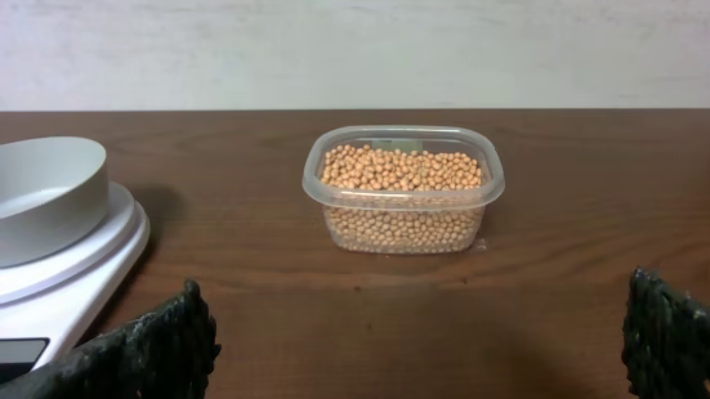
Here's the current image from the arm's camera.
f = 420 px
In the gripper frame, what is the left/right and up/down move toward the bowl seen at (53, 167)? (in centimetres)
In the gripper's own frame, pointing the fingers straight at the bowl seen at (53, 167) calls for a shift of 27.8 centimetres left and 5.8 centimetres down.
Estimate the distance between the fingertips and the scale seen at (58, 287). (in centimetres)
The scale seen at (58, 287) is located 29.7 centimetres from the end effector's fingertips.
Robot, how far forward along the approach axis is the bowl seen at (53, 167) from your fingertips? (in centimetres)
For the fingertips to be even with the bowl seen at (53, 167), the arm must advance 22.1 centimetres.
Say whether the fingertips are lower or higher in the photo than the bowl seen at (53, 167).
The fingertips are lower in the photo.
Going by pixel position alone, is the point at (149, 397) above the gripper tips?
No.
